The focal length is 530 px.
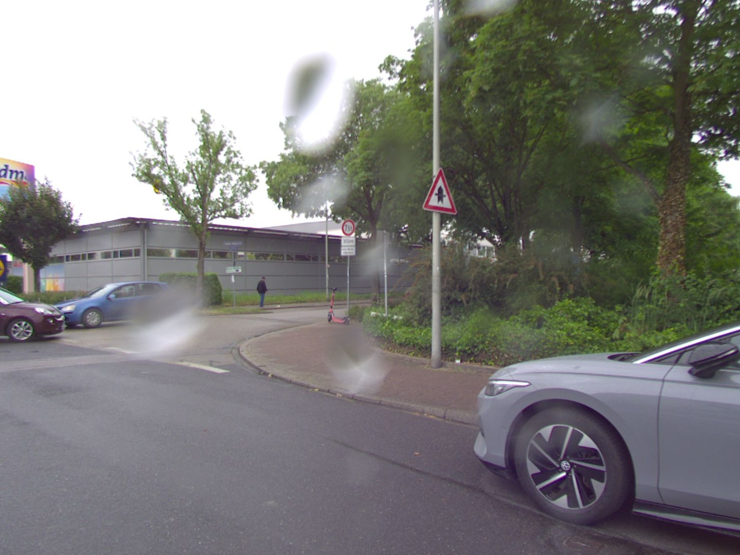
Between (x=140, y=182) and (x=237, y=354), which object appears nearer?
(x=237, y=354)

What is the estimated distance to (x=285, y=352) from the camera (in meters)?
11.2

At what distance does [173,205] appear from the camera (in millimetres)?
23725

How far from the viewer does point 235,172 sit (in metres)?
26.1

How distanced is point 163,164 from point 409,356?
18.8 metres

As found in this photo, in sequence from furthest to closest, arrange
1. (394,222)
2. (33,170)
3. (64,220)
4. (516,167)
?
(33,170)
(64,220)
(394,222)
(516,167)

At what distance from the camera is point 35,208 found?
26.1m

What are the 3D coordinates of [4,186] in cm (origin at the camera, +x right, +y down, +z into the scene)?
(-2064, -498, 2903)

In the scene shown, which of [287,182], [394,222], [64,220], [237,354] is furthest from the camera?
[64,220]

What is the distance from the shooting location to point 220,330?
1637 cm

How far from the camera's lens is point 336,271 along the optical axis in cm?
4426

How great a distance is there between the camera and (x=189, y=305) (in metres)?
27.5

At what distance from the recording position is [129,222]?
29.9 metres

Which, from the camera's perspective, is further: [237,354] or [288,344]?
[288,344]

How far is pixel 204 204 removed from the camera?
24.2 m

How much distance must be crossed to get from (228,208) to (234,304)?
6.72m

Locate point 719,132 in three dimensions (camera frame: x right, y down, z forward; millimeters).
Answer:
(6605, -2679, 10139)

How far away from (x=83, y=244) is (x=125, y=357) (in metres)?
29.7

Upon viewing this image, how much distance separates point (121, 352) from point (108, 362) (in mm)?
1846

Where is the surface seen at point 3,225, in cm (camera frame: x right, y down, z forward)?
(-1847, -254, 2592)

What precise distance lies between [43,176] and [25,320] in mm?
17754

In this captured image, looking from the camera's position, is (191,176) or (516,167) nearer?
(516,167)

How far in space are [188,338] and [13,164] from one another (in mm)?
23247
